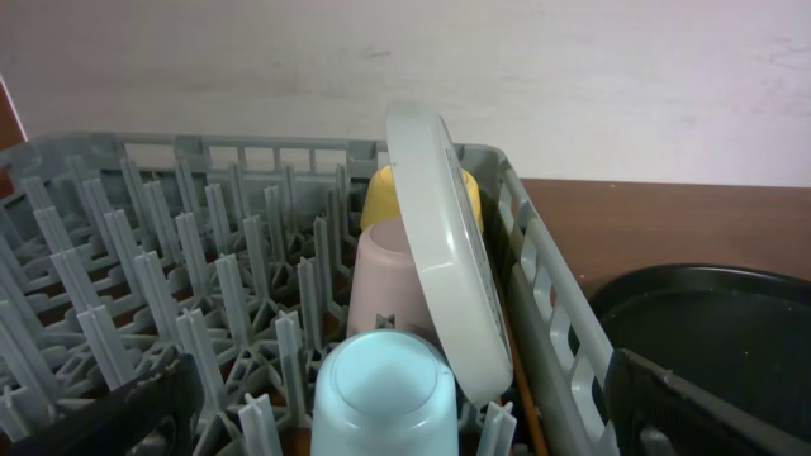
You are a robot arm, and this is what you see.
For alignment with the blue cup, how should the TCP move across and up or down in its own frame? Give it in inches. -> 0.3in to the left and 2.3in down to line up with the blue cup.
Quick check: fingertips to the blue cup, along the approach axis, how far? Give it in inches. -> The blue cup: 1.5in.
